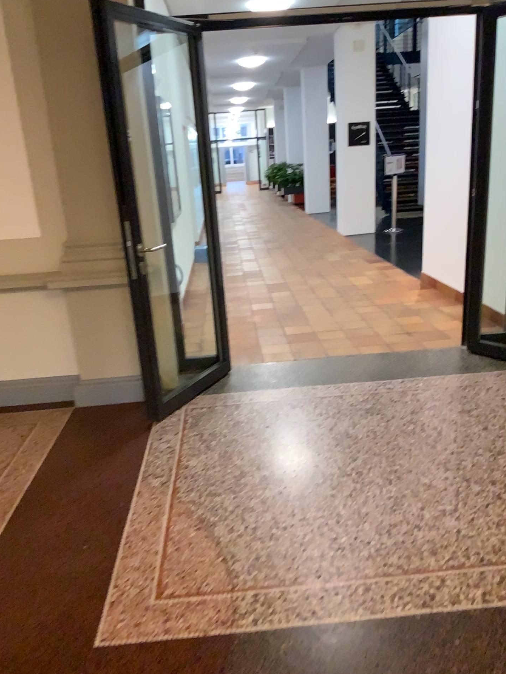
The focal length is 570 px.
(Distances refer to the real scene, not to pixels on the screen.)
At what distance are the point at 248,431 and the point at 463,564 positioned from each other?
145 centimetres

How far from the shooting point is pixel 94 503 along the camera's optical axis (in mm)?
2663

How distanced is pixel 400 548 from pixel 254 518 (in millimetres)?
621

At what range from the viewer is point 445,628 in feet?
6.06

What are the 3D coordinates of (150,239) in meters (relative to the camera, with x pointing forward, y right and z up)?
(3.65, -0.66, 0.63)

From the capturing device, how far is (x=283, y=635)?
72.8 inches

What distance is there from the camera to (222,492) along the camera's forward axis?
268cm

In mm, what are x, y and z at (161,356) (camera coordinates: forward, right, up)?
(4053, -658, -142)

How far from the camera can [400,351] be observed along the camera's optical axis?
433 cm

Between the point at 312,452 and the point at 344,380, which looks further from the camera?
the point at 344,380

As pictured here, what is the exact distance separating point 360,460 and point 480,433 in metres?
0.71

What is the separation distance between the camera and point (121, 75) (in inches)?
130

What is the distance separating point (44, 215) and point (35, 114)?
59cm

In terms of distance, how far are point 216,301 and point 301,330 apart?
1301 mm

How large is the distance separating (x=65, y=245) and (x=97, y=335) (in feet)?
1.98

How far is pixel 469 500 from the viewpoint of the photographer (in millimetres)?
2492

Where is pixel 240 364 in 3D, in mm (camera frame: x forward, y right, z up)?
(4319, -93, -212)

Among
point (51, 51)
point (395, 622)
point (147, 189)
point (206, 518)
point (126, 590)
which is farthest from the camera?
point (147, 189)

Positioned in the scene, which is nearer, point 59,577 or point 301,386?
point 59,577

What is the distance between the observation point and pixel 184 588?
82.4 inches

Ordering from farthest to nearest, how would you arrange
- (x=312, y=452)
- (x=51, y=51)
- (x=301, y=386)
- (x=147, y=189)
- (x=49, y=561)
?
1. (x=301, y=386)
2. (x=147, y=189)
3. (x=51, y=51)
4. (x=312, y=452)
5. (x=49, y=561)

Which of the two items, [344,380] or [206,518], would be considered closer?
[206,518]

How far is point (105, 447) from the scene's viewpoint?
3.20m
